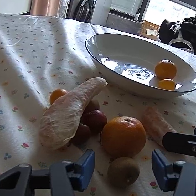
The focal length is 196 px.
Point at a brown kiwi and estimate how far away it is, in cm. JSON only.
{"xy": [124, 171], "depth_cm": 15.3}
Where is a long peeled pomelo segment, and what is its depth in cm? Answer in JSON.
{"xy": [71, 113], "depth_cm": 16.6}
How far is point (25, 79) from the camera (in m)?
0.226
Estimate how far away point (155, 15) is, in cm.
264.9
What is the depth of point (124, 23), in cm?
266.8
